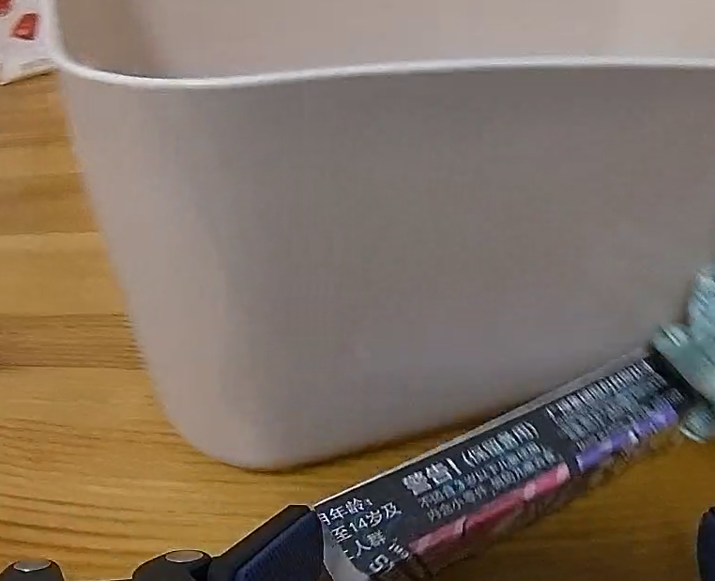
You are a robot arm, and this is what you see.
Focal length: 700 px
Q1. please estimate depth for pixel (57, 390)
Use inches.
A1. 8.5

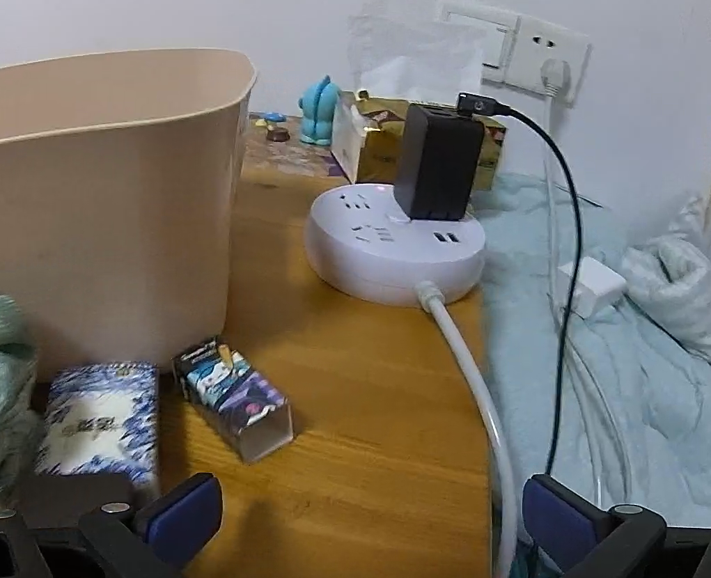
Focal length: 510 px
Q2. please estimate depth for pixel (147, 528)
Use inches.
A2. 3.6

